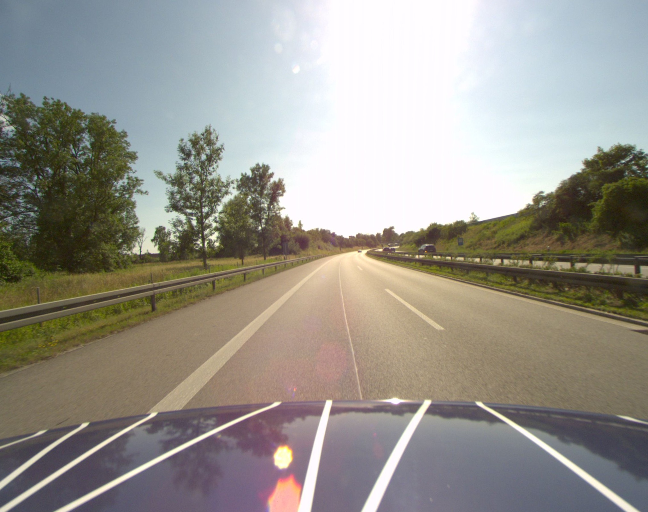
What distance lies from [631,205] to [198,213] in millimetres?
36683

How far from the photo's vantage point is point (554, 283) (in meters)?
8.19

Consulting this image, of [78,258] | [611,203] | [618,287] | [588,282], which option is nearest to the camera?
[618,287]

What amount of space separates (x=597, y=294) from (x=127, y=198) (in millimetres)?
51253

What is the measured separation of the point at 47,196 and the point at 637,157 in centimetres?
7971

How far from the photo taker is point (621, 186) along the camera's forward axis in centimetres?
2519

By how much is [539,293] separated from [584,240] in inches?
1072

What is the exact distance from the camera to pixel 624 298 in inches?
242

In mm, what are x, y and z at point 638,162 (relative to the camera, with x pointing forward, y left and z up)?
(32373, -35603, 10527)

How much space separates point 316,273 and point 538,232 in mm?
32775

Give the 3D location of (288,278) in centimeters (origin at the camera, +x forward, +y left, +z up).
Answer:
(1789, 215, -139)

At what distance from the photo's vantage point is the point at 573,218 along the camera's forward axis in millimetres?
32489

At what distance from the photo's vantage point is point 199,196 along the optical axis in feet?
86.4

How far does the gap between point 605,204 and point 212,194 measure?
34764mm

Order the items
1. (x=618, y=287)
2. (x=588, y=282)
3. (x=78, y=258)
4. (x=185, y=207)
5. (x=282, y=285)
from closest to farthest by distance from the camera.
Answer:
(x=618, y=287) → (x=588, y=282) → (x=282, y=285) → (x=185, y=207) → (x=78, y=258)

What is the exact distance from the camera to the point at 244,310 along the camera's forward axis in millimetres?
8533

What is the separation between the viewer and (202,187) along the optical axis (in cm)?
2362

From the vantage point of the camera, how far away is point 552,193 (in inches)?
1515

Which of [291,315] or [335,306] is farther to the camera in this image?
[335,306]

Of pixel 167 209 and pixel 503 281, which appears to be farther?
pixel 167 209

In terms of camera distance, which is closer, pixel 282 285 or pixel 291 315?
pixel 291 315

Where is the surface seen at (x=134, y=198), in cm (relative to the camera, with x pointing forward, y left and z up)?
(4356, 2794, 845)

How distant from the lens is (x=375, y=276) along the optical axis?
18286 mm
